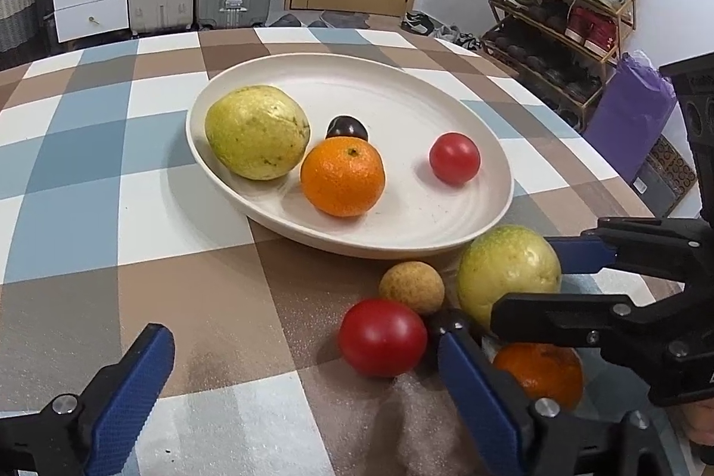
Would the orange at 542,370 need a longer hook than the red tomato at 455,157 to pull it in to the camera? Answer: No.
After rotating the image 180 degrees, does the yellow guava at 255,132 appear to the left of the orange at 542,370? Answer: No.
To start with the rightmost of the two items in the image, which should the arm pick up, the green guava at 509,272 or the yellow guava at 255,132? Answer: The green guava.
